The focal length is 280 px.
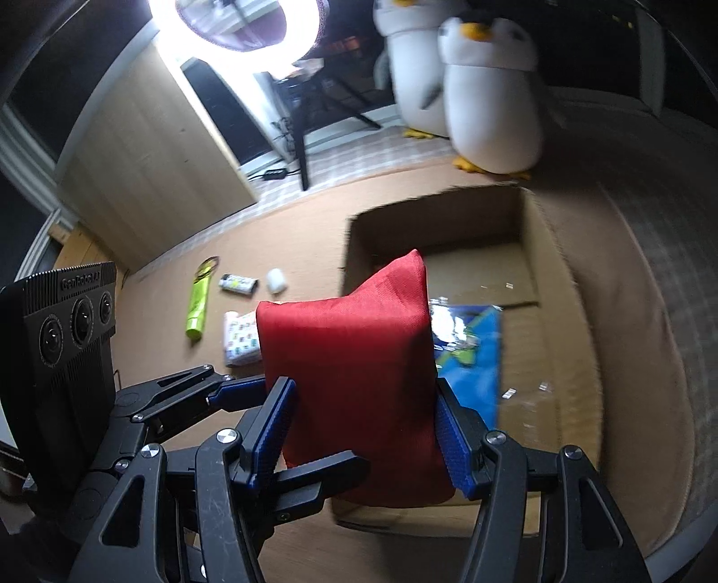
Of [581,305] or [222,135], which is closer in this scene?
[581,305]

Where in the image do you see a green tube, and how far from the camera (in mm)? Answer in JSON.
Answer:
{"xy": [197, 305], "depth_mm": 370}

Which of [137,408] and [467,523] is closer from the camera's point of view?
[137,408]

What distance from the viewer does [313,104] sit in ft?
1.314

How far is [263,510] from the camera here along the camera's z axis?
0.070 meters

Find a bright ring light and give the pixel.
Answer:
(242,27)

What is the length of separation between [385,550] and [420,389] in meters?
0.181

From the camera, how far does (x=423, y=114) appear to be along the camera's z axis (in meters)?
0.325

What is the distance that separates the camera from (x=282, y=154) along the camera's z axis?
18.91 inches

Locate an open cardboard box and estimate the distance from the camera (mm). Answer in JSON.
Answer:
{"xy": [552, 268], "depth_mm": 176}

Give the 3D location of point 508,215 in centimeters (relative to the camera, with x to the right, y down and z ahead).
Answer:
(14.1, -9.2, 22.7)

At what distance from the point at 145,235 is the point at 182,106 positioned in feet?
1.217

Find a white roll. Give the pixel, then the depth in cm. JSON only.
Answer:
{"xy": [275, 280], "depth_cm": 33.0}

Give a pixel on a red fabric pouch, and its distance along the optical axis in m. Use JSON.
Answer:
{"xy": [350, 358], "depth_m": 0.107}

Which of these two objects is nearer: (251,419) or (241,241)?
(251,419)

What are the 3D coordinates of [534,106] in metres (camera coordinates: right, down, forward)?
(0.181, -0.214, 0.185)

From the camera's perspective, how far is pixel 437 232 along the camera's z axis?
0.850ft

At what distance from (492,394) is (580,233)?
0.654 ft

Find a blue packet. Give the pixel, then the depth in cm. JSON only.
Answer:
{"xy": [466, 354], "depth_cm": 20.9}

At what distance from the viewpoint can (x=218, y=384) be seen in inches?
5.61

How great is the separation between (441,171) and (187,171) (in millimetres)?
453

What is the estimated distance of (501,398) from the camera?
0.189m

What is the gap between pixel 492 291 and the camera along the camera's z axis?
0.228 metres
